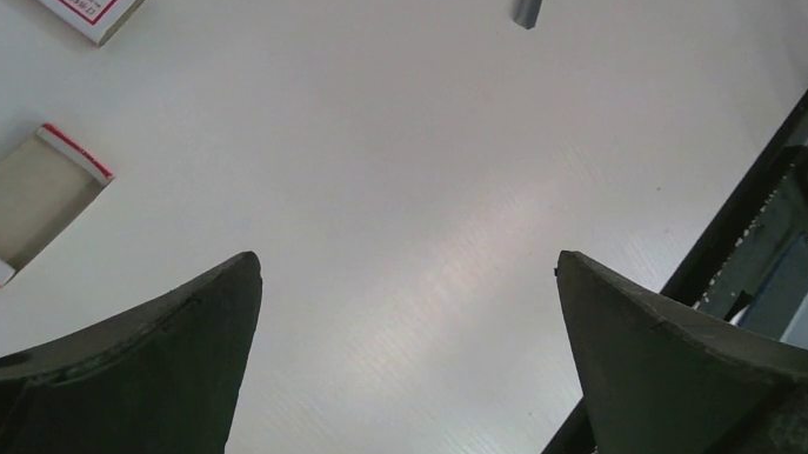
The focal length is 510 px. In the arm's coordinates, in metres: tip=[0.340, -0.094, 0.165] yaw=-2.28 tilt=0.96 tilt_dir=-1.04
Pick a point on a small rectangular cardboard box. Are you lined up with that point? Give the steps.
Small rectangular cardboard box: pixel (5, 219)
Going straight down, the gripper lands at: (297, 236)
Gap right in the picture: about -0.134 m
Gap up in the picture: about 0.012 m
Picture right, in the arm's axes = (cos(yaw), sin(yaw)) = (cos(-2.28), sin(-2.28)) = (-0.651, -0.759)
Picture up, in the arm's axes = (-sin(yaw), cos(yaw)) = (0.759, -0.651)
Move = gap right * picture right + gap up * picture up = -0.134 * (-0.651, -0.759) + 0.012 * (0.759, -0.651) = (0.096, 0.094) m
Goal = tip + move = (0.340, -0.094) + (0.096, 0.094) = (0.436, 0.000) m
Length of the move = sqrt(0.096^2 + 0.094^2) = 0.134 m
Lined up (within 0.02 m)? 0.134 >= 0.02, so no
